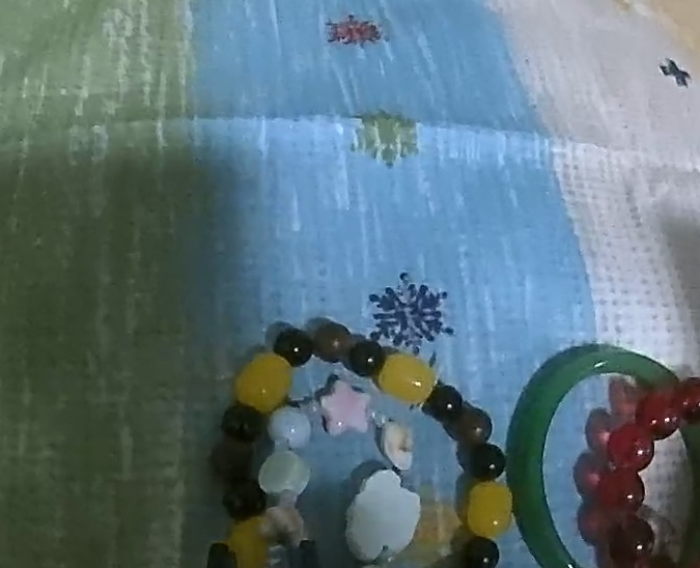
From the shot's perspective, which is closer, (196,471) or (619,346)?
(196,471)

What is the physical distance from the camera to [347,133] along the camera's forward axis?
19.6 cm

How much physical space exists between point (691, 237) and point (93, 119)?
20.5cm

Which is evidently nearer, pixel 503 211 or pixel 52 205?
pixel 52 205

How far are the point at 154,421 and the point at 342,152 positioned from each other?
3.86 inches

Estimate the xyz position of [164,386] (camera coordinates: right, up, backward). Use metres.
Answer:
(-0.045, -0.024, -0.147)

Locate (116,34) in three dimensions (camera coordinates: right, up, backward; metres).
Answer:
(-0.076, 0.090, -0.199)

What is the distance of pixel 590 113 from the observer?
22.7cm

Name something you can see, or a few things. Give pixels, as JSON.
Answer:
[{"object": "yellow-and-dark bead bracelet", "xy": [467, 436]}, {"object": "pale pastel bead bracelet", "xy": [379, 513]}, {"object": "green bangle", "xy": [536, 493]}]

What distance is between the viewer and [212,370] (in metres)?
0.152

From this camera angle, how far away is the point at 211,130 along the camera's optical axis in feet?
0.612

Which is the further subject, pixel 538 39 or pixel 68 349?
pixel 538 39

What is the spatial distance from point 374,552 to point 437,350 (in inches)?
2.21

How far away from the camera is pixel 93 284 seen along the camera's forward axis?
155 millimetres

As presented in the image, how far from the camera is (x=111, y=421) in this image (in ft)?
0.458

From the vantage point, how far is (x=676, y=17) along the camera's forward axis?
0.296 meters

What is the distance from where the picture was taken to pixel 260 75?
20.1 centimetres

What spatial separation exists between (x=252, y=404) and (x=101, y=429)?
37 mm
